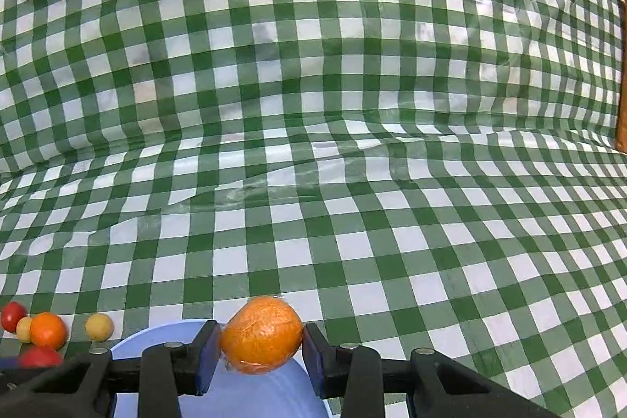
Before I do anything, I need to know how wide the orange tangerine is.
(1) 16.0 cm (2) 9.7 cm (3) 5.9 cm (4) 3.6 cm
(4)

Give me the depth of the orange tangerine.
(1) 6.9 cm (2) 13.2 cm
(2)

